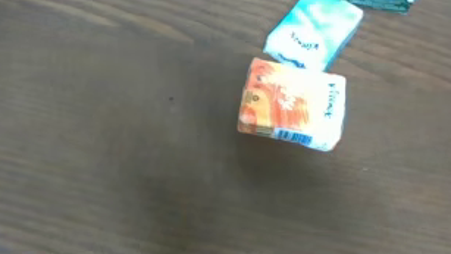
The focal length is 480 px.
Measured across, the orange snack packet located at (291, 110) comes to 7.6 centimetres.
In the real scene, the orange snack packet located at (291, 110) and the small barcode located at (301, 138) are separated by 2.2 centimetres, point to point.
